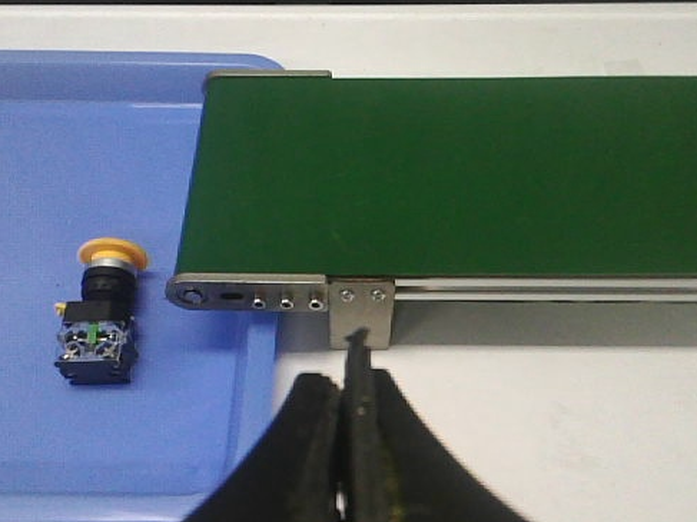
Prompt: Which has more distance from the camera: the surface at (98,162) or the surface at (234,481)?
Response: The surface at (98,162)

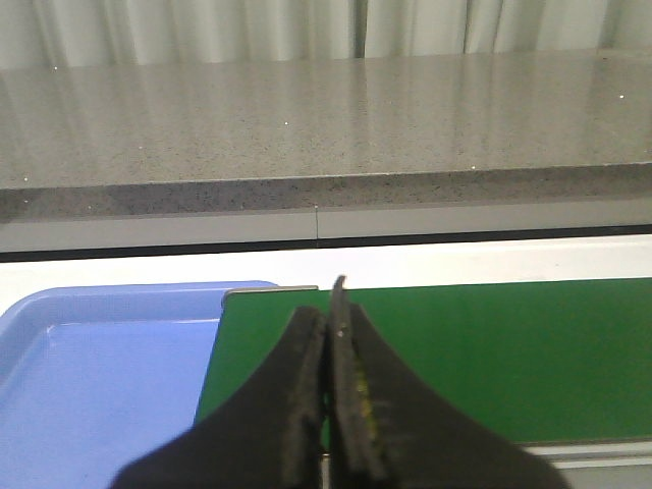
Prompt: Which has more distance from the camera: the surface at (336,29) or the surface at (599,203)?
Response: The surface at (336,29)

